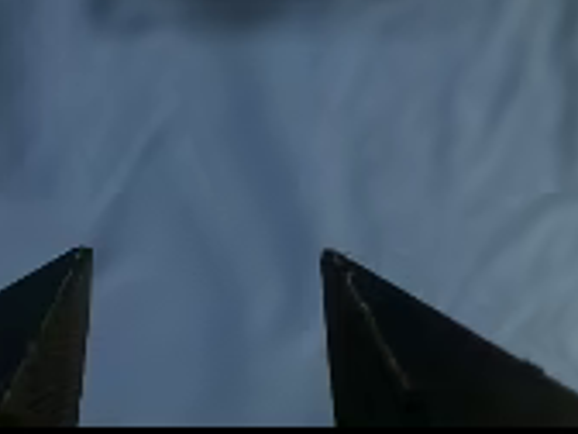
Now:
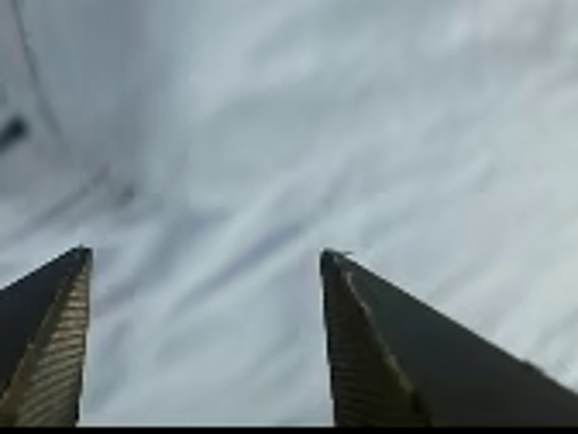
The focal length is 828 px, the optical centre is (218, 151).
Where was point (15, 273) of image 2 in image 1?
[16, 249]
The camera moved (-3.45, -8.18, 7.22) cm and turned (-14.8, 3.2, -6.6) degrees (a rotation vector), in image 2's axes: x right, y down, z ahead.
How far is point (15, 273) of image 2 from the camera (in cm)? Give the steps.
In image 1: (16, 249)
Lens distortion: small
Corrected for the turn = (16, 249) rotated by (14.8, -3.2, 6.6) degrees = (-33, 7)
Disparity in y = 7 − 273 = -266 px
Pixels from centre = 7 − 151 = -144 px
Depth = (focal length × move down − pixels from centre × move ahead) / disparity = (828 × (-8.18) − (-144) × 7.22) / (-266) = (-6773.04 − (-1039.68)) / (-266) = -5733.36 / (-266) = 21.6 cm
